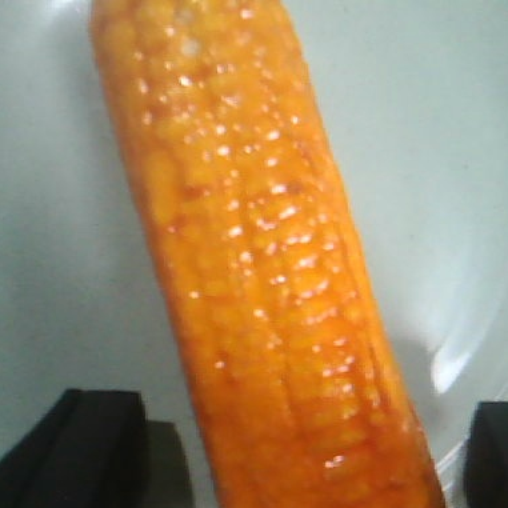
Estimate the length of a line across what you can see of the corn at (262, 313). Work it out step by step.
Real size ~ 3.3 cm
Edge pixels: (176, 337), (370, 284)
Size in pixels = sqrt((370 - 176)**2 + (337 - 284)**2) = 201 px
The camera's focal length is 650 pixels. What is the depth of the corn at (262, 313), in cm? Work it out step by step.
Depth = focal length * real size / size in pixels = 650 * 3.3 / 201 = 10.7 cm
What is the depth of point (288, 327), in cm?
10.1
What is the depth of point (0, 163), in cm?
13.1
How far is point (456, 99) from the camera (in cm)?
14.5
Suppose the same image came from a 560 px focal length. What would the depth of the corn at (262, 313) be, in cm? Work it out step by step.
Depth = focal length * real size / size in pixels = 560 * 3.3 / 201 = 9.2 cm
